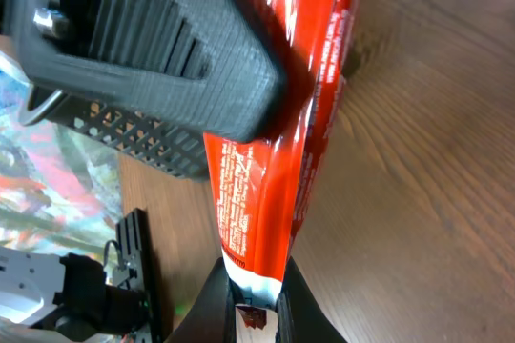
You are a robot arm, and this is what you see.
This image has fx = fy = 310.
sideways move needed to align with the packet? 3 mm to the right
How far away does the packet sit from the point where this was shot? 62 mm
